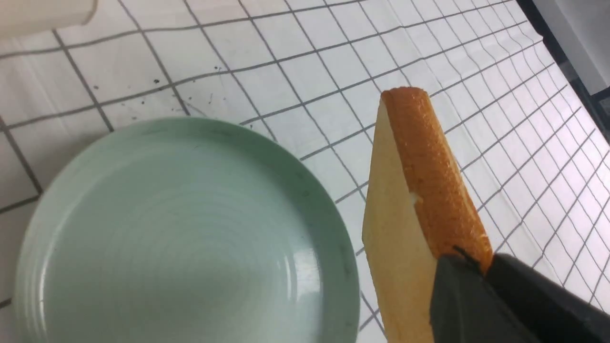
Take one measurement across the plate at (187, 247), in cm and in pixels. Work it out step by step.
Actual size ≈ 18.5 cm
Opposite edges: (27, 230), (346, 230)
Size in pixels = 346 - 27 = 319 px
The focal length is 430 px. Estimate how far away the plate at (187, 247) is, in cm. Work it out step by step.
Distance = focal length · actual size / size in pixels = 430 · 18.5 / 319 = 24.9 cm
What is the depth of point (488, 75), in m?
0.605
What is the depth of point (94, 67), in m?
0.262
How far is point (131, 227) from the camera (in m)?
0.227
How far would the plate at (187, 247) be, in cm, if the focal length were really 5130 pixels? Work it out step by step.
Distance = focal length · actual size / size in pixels = 5130 · 18.5 / 319 = 297.5 cm
